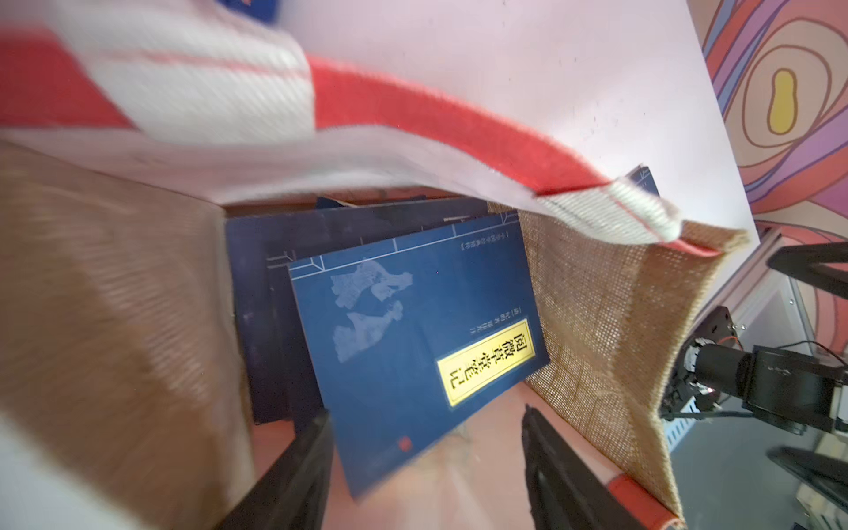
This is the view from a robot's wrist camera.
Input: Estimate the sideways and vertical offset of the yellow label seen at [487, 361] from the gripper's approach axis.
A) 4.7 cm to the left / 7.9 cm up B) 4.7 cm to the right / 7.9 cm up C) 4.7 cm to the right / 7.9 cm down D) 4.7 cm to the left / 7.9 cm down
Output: C)
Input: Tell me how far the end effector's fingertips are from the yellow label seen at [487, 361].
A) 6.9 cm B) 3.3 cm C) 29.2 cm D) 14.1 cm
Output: D)
